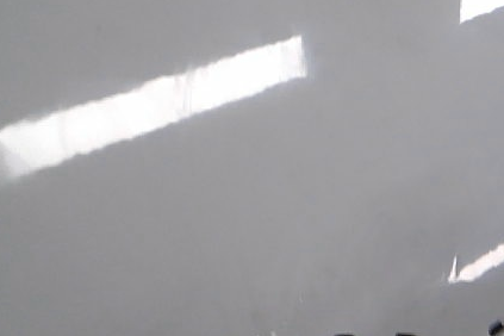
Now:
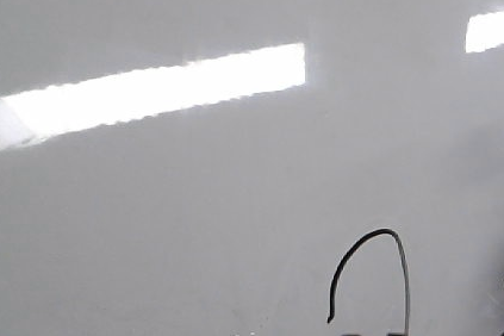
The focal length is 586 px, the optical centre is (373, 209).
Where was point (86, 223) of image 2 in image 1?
[101, 246]
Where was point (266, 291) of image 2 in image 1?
[281, 290]
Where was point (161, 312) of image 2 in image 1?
[183, 323]
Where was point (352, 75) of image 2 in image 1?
[343, 65]
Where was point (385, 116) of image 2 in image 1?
[380, 101]
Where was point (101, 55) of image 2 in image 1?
[94, 79]
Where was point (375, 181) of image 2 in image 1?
[378, 168]
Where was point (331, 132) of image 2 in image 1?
[329, 125]
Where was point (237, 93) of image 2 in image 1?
[231, 99]
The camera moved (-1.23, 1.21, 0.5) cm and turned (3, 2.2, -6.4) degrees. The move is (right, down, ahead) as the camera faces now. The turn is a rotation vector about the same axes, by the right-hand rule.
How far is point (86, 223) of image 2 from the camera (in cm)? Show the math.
In image 1: (101, 246)
Lens distortion: small
Without the rotation = (101, 246) rotated by (-3, -2.2, 6.4) degrees = (68, 245)
Shift in y = 245 - 223 = 22 px
Pixels from centre = 245 - 209 = 36 px
Depth = (focal length * move down - pixels from centre * move ahead) / shift = (586 * 1.21 - 36 * 0.5) / 22 = (709.06 - 18) / 22 = 691.06 / 22 = 31.4 cm
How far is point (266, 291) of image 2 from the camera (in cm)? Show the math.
In image 1: (281, 290)
Lens distortion: small
Without the rotation = (281, 290) rotated by (-3, -2.2, 6.4) degrees = (247, 310)
Shift in x = 247 - 266 = -19 px
Pixels from centre = 247 - 373 = -126 px
Depth = (focal length * move right - pixels from centre * move ahead) / shift = (586 * (-1.23) - (-126) * 0.5) / (-19) = (-720.78 - (-63)) / (-19) = -657.78 / (-19) = 34.6 cm
